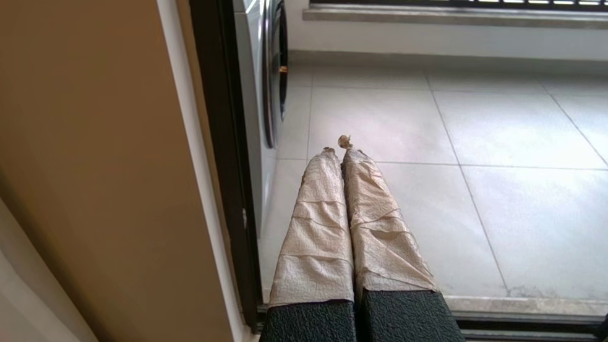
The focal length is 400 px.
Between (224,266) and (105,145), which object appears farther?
(224,266)

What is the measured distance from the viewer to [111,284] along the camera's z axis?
2.315 feet

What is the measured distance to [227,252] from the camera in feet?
2.481

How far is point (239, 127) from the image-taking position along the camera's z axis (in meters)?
0.605

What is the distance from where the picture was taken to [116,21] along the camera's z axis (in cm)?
42.1

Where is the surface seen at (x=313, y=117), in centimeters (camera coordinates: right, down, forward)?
(3.9, -23.9, 180.8)

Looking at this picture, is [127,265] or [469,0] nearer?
[127,265]

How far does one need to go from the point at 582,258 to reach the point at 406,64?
4.123 feet

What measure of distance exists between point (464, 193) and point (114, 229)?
117.7 cm

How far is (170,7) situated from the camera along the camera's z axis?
438 millimetres

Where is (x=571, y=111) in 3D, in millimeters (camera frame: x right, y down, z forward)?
(1188, -263, 1778)

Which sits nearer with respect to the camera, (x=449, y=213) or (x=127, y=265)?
(x=127, y=265)

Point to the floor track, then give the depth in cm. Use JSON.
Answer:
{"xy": [526, 324], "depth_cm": 98.8}

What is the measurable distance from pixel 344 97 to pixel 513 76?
856 millimetres

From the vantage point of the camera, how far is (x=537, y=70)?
6.714 ft

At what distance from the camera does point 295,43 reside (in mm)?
2110

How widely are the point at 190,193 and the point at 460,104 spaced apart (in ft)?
5.143

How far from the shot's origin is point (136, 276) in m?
0.690
